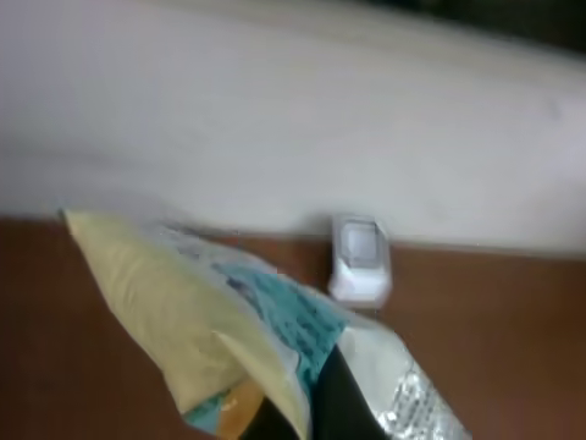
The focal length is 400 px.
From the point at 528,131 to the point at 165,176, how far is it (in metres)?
0.56

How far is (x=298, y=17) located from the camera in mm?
448

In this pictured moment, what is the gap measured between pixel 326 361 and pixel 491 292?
79.9 centimetres

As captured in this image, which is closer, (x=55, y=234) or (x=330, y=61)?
(x=330, y=61)

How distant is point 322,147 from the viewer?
587 mm

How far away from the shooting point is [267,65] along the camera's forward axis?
0.49 metres

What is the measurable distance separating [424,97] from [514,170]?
25.4 cm

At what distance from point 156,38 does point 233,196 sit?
259 millimetres

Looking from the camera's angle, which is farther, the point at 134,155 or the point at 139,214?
the point at 139,214

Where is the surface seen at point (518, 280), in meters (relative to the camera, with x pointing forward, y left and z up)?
(0.809, -0.478, -0.129)

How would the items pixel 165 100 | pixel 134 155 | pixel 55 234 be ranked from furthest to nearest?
1. pixel 55 234
2. pixel 134 155
3. pixel 165 100

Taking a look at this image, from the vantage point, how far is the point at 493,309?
0.74m

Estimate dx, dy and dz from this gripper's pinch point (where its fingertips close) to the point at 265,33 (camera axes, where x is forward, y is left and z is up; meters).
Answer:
(0.363, 0.036, 0.248)

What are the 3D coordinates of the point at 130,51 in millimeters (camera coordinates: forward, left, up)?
(464, 186, 192)

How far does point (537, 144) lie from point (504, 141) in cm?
6.4

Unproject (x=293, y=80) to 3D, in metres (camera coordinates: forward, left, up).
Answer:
(0.503, -0.001, 0.177)

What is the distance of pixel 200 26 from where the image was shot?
0.45 metres

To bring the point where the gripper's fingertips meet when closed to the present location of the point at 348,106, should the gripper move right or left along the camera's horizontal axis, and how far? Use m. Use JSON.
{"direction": "right", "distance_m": 0.072}

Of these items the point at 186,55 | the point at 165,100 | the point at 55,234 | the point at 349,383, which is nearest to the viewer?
the point at 349,383

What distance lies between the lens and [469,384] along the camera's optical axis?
0.61 metres

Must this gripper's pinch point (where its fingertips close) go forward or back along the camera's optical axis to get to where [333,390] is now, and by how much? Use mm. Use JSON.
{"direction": "back", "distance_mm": 25}

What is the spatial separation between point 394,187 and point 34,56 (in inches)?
20.58

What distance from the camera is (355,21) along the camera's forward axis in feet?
1.50

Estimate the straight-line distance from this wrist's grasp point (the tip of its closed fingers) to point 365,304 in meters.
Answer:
0.59

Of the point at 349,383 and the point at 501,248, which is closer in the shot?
the point at 349,383

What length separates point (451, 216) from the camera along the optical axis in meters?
0.74

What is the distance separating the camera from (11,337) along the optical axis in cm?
51.7
